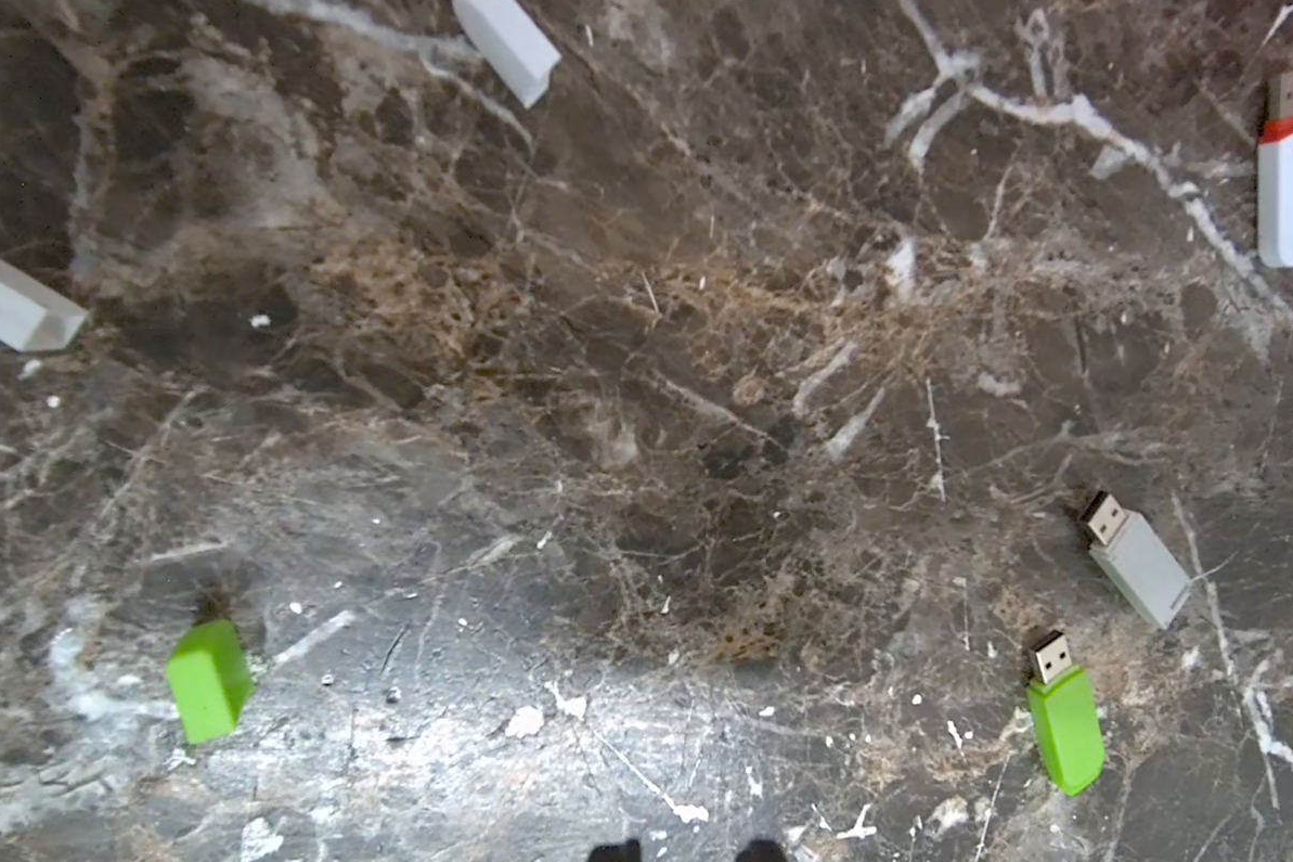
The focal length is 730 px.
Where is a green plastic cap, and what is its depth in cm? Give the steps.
Location: (210, 676)
Endpoints: (194, 627), (227, 733)
Size in pixels = sqrt((227 - 194)**2 + (733 - 627)**2) = 111 px
True size ~ 2.0 cm
Depth = focal length * true size / size in pixels = 730 * 2.0 / 111 = 13.2 cm
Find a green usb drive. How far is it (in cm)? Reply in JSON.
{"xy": [1063, 698], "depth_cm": 23.4}
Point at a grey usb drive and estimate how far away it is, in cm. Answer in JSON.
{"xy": [1128, 549], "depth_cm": 23.3}
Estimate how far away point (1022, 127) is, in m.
0.200
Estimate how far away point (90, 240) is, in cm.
13.6
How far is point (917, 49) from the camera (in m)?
0.186
